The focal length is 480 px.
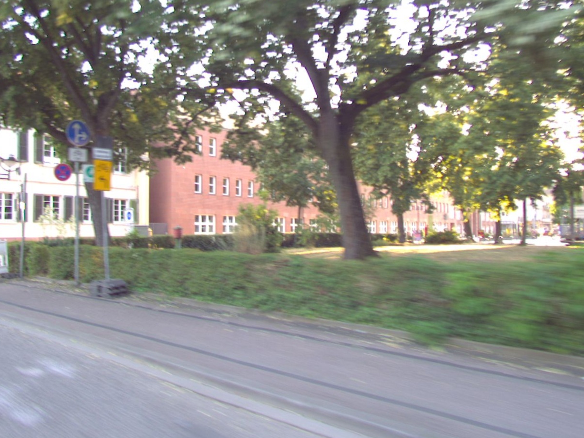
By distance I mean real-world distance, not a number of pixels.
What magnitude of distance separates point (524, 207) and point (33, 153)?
95.7ft

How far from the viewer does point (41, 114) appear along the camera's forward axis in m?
10.8

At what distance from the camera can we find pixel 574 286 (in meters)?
4.98

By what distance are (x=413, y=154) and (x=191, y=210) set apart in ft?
55.4

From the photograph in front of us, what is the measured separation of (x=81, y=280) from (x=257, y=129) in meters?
8.02

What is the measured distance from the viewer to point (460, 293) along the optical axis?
557cm

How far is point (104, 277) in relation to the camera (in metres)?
10.7

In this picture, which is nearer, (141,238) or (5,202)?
(141,238)

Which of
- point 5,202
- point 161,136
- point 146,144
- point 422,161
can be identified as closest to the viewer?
point 146,144

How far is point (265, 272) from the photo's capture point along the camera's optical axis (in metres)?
7.68

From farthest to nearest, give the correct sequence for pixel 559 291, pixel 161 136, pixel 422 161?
1. pixel 422 161
2. pixel 161 136
3. pixel 559 291

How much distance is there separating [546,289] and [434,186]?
43.7 m

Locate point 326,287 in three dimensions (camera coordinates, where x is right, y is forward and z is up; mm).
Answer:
(481, 6894, -950)

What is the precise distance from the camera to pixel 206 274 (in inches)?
335

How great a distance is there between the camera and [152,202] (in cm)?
3602

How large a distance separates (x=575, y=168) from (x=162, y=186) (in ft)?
96.0

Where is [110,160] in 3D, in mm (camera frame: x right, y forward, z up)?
(-3800, 9801, 1186)

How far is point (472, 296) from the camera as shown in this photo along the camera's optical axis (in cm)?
557

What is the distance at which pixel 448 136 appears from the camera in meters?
32.2

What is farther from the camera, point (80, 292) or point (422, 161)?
point (422, 161)

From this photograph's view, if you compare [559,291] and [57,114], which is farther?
[57,114]

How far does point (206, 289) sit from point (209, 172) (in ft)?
98.3

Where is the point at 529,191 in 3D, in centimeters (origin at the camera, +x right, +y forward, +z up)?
(1324, 2770, 149)
